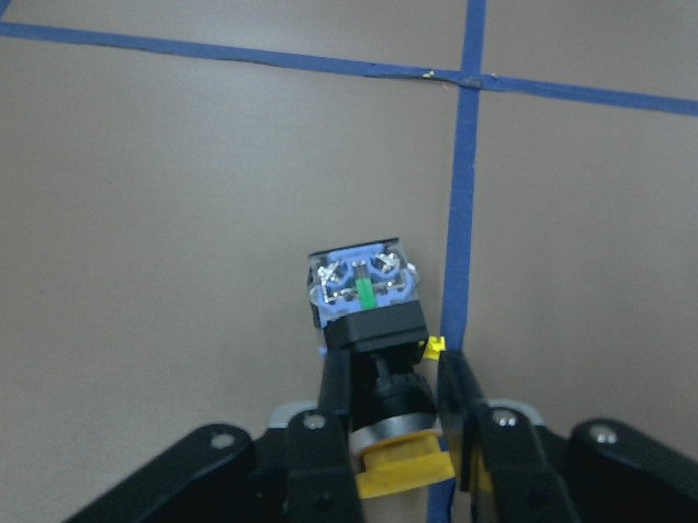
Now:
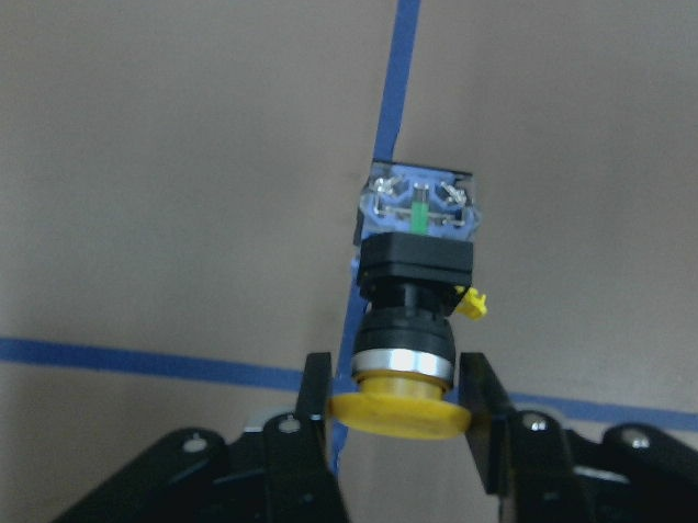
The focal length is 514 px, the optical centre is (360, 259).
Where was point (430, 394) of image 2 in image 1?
moved
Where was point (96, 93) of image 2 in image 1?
[160, 246]
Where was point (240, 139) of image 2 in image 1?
[302, 282]
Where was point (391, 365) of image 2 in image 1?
moved
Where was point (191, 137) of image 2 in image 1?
[251, 283]
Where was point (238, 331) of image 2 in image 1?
hidden
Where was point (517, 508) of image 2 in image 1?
on the gripper
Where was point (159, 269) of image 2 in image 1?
hidden
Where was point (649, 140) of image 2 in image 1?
out of view
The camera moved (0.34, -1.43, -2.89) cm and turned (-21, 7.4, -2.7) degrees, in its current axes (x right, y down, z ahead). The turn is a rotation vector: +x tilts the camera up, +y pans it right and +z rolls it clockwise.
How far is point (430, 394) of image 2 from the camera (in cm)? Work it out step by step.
In image 1: it moved, so can't triangulate
Estimated depth: about 13.6 cm
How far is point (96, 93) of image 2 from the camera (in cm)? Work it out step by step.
In image 1: (160, 246)
Lens distortion: small
Corrected for the turn = (160, 246) rotated by (21, -7.4, 2.7) degrees = (62, 25)
Parallax in y = 25 - 93 = -68 px
Pixels from centre = 25 - 259 = -234 px
Depth = (focal length * move down - pixels from centre * move ahead) / parallax = (514 * (-1.43) - (-234) * (-2.89)) / (-68) = (-735.02 - 676.26) / (-68) = -1411.28 / (-68) = 20.8 cm
